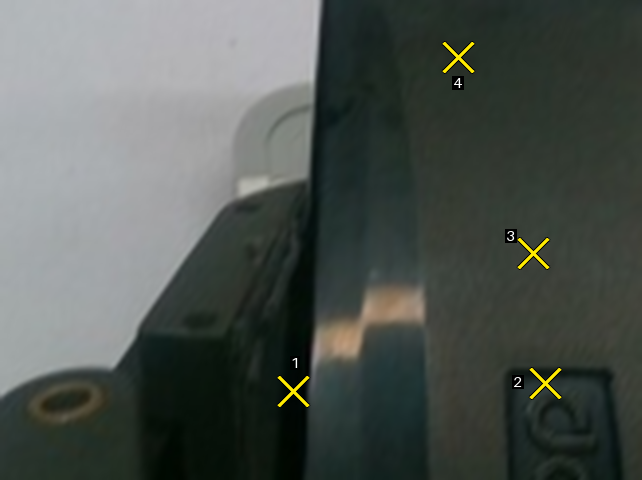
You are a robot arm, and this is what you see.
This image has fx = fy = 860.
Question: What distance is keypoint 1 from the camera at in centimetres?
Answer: About 8.4 centimeters.

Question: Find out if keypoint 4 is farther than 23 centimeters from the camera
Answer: no

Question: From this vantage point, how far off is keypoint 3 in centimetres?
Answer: Estimated at 8.4 centimeters.

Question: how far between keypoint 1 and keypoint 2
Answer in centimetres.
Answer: Best guess: 2.4 centimeters.

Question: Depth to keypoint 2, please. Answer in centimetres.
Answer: Somewhere near 7.8 centimeters.

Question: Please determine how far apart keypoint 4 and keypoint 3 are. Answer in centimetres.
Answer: They're about 2.6 centimeters apart.

